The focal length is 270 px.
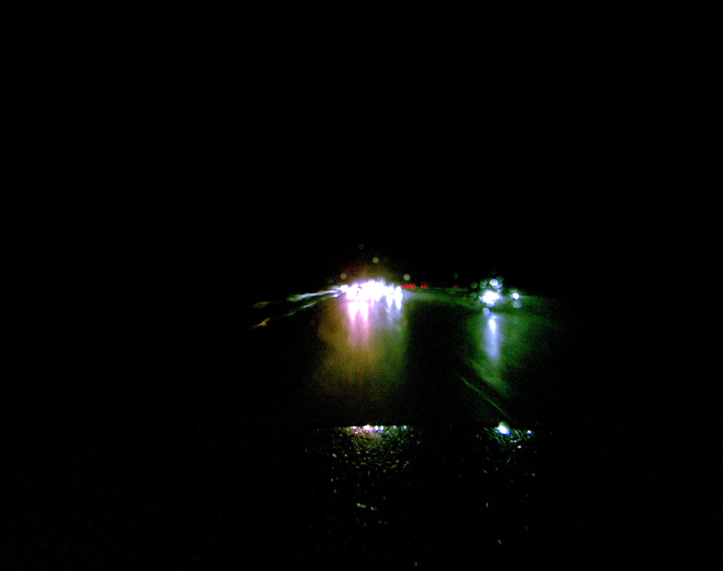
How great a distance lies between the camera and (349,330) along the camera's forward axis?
395 inches

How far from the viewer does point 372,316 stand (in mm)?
14085

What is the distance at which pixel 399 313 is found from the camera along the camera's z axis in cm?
1525

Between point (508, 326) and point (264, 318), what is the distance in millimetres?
10966

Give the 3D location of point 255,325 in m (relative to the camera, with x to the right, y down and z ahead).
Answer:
(-4.89, 1.85, 12.39)

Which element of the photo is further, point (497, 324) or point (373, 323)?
point (373, 323)

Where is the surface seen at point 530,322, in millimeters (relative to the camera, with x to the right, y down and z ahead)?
(6569, 1441, 10626)

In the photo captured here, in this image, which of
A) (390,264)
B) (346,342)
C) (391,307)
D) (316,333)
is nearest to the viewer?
(390,264)

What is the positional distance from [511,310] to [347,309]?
994 centimetres

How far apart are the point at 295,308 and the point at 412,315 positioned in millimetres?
9946

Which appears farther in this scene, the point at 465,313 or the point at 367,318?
the point at 465,313

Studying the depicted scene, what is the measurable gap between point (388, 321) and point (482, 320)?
3.94 meters

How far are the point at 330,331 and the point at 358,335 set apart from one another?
4.17 ft

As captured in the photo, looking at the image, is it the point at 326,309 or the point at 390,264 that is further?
the point at 326,309

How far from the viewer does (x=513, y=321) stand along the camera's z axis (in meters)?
10.9

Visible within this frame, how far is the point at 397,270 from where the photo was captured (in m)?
3.47

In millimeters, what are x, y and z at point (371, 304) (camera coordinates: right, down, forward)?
(768, 1561, 21795)

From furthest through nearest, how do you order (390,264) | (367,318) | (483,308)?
(483,308) > (367,318) > (390,264)

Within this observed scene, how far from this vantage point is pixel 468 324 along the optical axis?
10.6 meters

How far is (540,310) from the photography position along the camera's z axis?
48.0 ft

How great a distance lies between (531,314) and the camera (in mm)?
12879

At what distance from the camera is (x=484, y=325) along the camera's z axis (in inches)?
401

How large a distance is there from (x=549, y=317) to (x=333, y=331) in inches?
369
